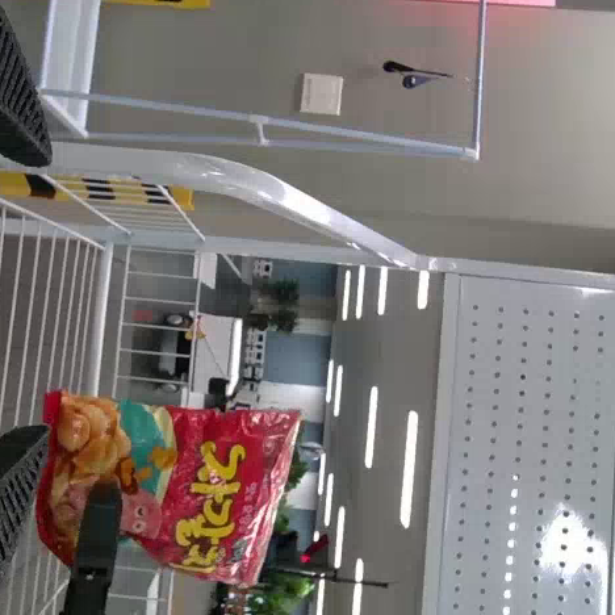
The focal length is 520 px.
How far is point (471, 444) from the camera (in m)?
0.50
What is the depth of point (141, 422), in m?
0.44
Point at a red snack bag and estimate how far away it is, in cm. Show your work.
Position in the image: (200, 473)
Endpoints: (159, 561), (172, 408)
Size in the image = √((172 − 159)² + (561 − 408)²) = 154 px
Real size ≈ 12.6 cm
Depth = focal length × real size / size in the image = 520 × 12.6 / 154 = 42.5 cm
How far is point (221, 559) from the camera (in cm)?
44.5
